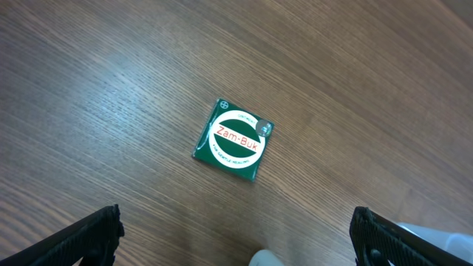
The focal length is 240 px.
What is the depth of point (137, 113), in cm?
23.7
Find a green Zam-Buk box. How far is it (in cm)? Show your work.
Location: (233, 140)
Edges: (205, 127), (263, 151)
Apparent size = √((263 − 205)² + (151 − 127)²) = 63 px
True size ≈ 6.2 cm
Depth = focal length × true size ÷ apparent size = 240 × 6.2 ÷ 63 = 23.6 cm
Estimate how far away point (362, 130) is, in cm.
29.9
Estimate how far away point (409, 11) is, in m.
0.345
